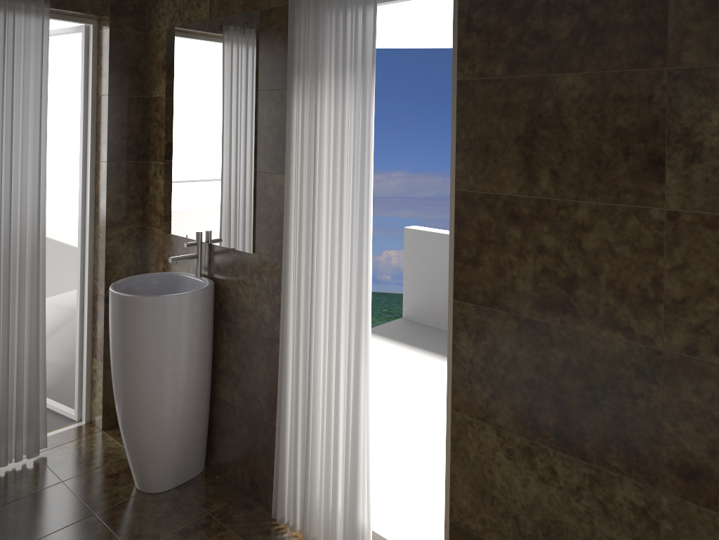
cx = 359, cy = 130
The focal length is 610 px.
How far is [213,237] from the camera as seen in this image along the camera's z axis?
289 cm

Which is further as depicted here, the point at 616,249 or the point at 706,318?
the point at 616,249

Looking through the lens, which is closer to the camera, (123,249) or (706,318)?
(706,318)

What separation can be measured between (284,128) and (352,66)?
0.47 meters

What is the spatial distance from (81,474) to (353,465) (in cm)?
148

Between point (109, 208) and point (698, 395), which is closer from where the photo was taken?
point (698, 395)

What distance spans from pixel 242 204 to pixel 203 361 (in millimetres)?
721

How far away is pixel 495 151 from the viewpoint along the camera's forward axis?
1.87m

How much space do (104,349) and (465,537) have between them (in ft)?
7.03

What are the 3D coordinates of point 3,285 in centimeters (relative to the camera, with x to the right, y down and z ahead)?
(-167, 73, 284)

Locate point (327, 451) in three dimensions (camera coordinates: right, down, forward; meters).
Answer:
(-0.12, 1.21, 2.28)

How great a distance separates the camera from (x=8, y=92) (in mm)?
2842

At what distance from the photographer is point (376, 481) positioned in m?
2.85

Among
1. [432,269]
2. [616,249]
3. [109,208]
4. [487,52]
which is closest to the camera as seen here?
[616,249]

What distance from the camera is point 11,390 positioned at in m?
2.87

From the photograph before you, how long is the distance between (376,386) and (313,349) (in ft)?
5.80

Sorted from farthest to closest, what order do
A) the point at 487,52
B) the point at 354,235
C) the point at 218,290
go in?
the point at 218,290 > the point at 354,235 > the point at 487,52

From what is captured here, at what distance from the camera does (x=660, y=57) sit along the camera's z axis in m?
1.55

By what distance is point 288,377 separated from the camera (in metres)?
2.46

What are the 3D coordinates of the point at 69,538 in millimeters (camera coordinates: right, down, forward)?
(-1135, 1597, 2379)

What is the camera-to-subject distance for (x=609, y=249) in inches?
64.3

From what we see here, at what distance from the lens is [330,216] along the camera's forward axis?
233 centimetres

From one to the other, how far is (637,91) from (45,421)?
10.1 ft
